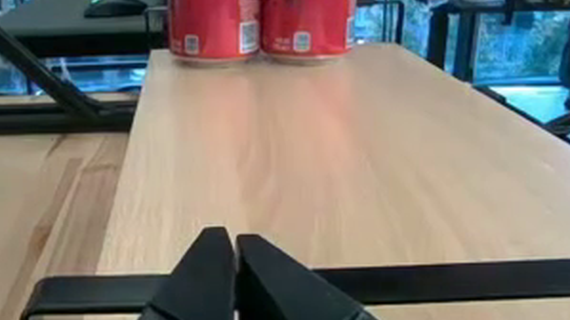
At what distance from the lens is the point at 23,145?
2.260ft

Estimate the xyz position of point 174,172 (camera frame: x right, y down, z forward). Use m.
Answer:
(-0.046, 0.005, 0.252)

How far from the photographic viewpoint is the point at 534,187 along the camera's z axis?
25.1 centimetres

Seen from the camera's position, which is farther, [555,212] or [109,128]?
[109,128]

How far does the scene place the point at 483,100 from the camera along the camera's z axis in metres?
0.359

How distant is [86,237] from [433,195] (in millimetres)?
339

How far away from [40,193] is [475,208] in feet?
1.494

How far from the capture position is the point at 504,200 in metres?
0.240

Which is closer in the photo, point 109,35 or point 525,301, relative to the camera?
point 525,301

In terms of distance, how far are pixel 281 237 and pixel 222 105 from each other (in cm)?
15.4

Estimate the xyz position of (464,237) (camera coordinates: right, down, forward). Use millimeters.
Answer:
(57, 25, 214)

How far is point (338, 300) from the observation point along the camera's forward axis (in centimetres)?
7.9

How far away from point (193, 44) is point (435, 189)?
228 mm

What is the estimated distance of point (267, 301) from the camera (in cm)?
7.9

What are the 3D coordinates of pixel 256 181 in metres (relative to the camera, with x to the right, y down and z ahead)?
(-0.012, 0.009, 0.245)

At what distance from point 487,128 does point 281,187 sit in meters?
0.124

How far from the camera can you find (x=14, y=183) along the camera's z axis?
1.935 ft

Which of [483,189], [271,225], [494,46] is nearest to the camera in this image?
[271,225]

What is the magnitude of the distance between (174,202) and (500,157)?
143 mm

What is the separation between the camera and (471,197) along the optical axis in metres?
0.243

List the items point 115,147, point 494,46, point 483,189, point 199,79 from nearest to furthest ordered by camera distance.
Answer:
point 483,189, point 199,79, point 115,147, point 494,46

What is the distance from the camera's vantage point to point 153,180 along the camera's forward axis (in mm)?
243
